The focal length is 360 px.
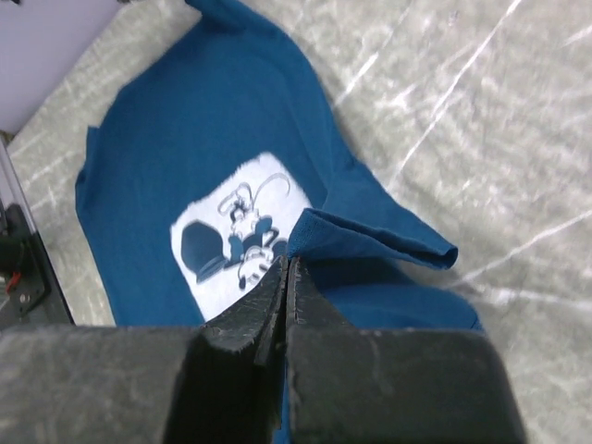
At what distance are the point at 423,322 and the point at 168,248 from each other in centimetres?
32.3

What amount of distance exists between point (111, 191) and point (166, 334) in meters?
0.57

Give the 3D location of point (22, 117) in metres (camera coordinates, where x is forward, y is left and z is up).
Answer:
(0.713, 0.558, 0.203)

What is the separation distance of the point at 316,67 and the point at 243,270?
262 mm

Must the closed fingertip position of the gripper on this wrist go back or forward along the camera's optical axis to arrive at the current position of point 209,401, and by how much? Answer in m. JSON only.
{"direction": "back", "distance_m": 0.108}

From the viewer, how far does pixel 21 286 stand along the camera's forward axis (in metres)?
0.56

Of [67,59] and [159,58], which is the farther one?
[67,59]

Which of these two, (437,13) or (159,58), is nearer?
(437,13)

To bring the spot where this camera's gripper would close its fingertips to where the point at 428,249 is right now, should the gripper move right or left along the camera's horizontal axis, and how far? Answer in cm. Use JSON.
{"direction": "right", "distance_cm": 10.5}

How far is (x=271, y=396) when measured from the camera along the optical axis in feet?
0.21

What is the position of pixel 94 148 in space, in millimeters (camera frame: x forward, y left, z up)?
(562, 325, 112)

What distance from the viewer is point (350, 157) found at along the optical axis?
38.7cm

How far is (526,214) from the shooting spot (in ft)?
1.05

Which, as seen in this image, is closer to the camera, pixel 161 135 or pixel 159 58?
pixel 161 135

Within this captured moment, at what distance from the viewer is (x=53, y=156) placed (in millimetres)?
617

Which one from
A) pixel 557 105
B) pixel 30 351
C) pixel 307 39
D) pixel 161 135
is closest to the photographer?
pixel 30 351

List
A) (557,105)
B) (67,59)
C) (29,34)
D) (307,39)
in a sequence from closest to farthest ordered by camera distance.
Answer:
(557,105)
(307,39)
(29,34)
(67,59)

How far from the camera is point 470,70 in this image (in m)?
0.37

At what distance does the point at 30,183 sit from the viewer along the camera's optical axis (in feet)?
2.05

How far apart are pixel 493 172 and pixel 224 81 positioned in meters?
0.36

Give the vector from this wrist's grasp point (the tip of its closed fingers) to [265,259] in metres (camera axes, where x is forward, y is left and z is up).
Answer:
(0.259, 0.037, -0.026)

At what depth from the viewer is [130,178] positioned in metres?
0.52

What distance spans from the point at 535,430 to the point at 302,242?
27.4cm

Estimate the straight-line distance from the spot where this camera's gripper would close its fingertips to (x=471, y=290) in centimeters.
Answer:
23.9

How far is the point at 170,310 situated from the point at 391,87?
36.8 centimetres

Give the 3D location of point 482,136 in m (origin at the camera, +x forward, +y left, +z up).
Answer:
(0.351, -0.174, 0.081)

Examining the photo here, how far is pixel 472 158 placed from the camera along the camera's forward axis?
35.0 centimetres
